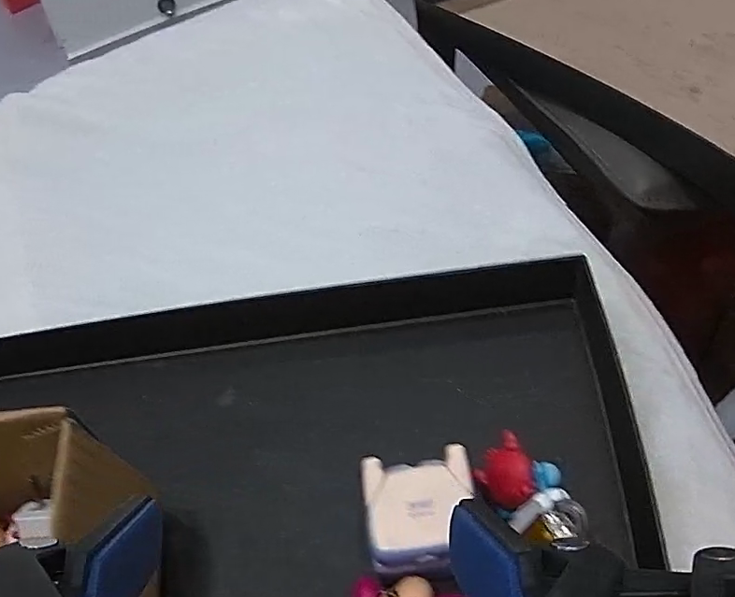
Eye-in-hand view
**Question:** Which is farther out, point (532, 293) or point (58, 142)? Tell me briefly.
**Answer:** The more distant is point (58, 142).

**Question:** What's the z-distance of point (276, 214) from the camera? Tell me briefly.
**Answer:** About 0.446 m.

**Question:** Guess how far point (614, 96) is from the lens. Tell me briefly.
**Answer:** Around 0.452 m.

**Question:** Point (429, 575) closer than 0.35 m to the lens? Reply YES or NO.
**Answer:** YES

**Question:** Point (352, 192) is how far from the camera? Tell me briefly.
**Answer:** The camera is 0.447 m from point (352, 192).

